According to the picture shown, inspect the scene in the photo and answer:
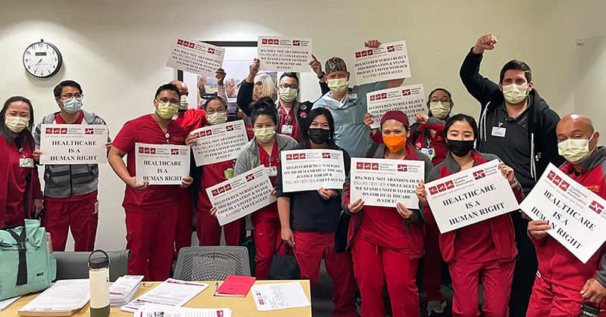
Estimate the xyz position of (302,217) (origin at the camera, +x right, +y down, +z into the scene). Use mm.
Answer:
(-3, 434, 2812)

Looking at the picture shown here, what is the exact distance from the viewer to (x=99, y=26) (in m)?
4.57

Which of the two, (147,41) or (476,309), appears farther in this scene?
(147,41)

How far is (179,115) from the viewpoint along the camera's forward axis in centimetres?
383

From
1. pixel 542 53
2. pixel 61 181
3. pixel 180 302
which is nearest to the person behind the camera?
pixel 180 302

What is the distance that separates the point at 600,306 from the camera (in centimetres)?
191

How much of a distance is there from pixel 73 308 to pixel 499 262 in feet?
7.55

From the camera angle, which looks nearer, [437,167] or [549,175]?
[549,175]

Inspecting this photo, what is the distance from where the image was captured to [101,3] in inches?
179

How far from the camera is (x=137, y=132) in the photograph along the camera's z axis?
3.05 metres

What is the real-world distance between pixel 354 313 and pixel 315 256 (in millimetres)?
558

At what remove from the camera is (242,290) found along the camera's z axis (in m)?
1.92

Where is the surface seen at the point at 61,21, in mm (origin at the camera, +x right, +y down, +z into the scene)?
(-2860, -1625, 4535)

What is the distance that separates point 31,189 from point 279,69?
2278mm

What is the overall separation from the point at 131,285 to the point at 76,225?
179 centimetres

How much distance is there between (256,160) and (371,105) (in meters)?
1.06

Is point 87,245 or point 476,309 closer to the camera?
point 476,309

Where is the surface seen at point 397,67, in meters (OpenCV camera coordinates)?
(0.84, -0.81, 3.39)

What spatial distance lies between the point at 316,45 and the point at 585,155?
3217 millimetres

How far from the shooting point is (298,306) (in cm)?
179

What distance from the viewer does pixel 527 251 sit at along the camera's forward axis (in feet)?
9.10

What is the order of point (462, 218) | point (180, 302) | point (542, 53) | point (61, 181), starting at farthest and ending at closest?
point (542, 53), point (61, 181), point (462, 218), point (180, 302)

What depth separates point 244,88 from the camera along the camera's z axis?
365 centimetres
